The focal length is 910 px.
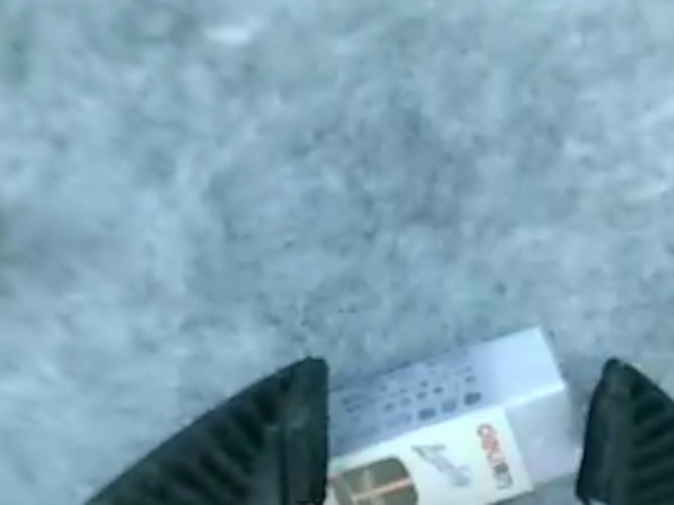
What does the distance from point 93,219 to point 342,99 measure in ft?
0.116

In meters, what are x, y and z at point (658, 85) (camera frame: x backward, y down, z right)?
(-0.110, -0.021, 0.040)

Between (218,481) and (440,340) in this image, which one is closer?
(218,481)

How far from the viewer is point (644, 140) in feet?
0.373

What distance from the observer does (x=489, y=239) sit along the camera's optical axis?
4.75 inches

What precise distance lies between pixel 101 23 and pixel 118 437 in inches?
2.40

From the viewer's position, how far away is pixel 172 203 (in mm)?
117

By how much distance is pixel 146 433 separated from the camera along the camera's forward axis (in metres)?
0.135

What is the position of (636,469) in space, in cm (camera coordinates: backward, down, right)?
(-10.1, 2.4, 3.3)

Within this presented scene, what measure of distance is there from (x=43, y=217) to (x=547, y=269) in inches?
2.62

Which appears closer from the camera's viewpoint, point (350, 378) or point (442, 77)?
point (442, 77)

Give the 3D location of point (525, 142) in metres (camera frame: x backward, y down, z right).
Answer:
(-0.114, -0.014, 0.024)

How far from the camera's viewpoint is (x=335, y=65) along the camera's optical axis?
0.354ft

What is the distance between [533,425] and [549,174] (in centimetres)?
3.4

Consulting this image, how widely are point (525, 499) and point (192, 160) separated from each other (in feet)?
0.250

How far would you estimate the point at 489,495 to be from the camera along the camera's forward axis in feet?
0.419

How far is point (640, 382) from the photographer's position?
0.119 metres

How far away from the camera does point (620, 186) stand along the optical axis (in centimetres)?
11.7

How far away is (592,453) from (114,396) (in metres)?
0.066

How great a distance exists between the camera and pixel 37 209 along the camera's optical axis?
116 millimetres

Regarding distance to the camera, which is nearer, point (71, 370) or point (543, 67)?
point (543, 67)
